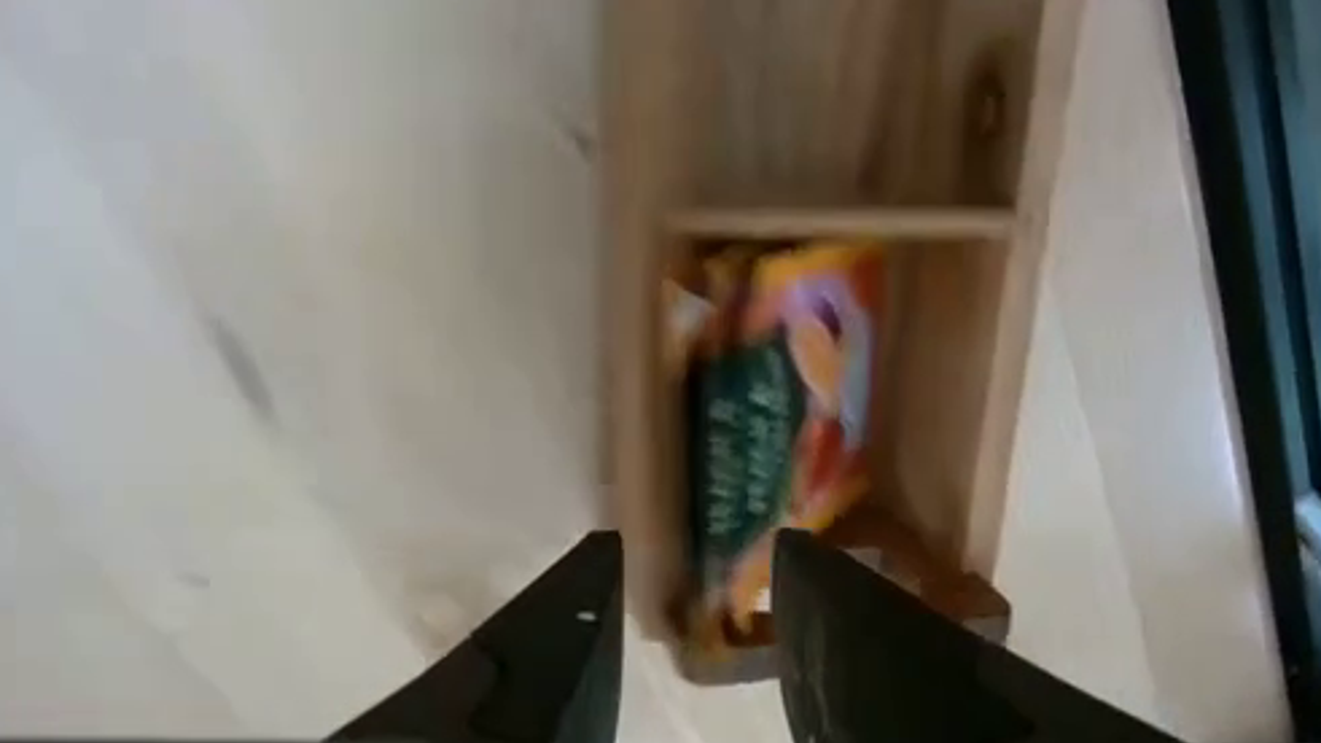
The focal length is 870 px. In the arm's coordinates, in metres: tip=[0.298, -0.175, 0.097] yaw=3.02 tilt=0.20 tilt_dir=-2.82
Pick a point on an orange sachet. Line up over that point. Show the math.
Orange sachet: at (786, 432)
Spot straight below the gripper: (636, 458)
Offset right in the picture: about 0.028 m
Offset up in the picture: about 0.004 m
Picture right, in the arm's axes = (cos(yaw), sin(yaw)) = (cos(3.02), sin(3.02)) = (-0.993, 0.121)
Picture up, in the arm's axes = (-sin(yaw), cos(yaw)) = (-0.121, -0.993)
Move = offset right * picture right + offset up * picture up = 0.028 * (-0.993, 0.121) + 0.004 * (-0.121, -0.993) = (-0.028, -0.001) m
Goal = tip + move = (0.298, -0.175) + (-0.028, -0.001) = (0.270, -0.176) m
Length of the move = sqrt((-0.028)^2 + (-0.001)^2) = 0.028 m
Lined up before the move (within 0.02 m)? 0.028 >= 0.02, so no
